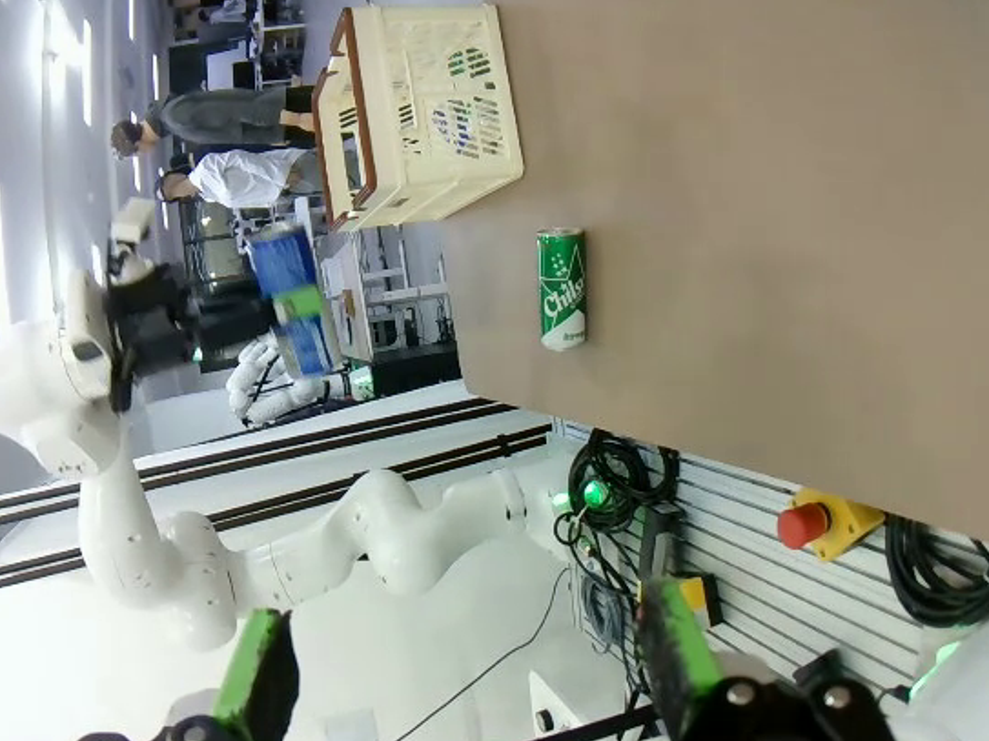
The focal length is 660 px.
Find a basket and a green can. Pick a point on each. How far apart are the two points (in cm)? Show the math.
Basket: pixel (430, 115), depth: about 74.7 cm
Green can: pixel (560, 288), depth: about 71.1 cm
Offset in the image plane: about 27.5 cm
Depth offset = 74.7 - 71.1 = 3.6 cm
Total distance = sqrt(offset in the image plane^2 + depth offset^2) = sqrt(27.5^2 + 3.6^2) = 27.7 cm
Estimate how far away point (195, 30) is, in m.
5.862
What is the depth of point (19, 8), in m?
2.962
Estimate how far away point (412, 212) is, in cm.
98.2
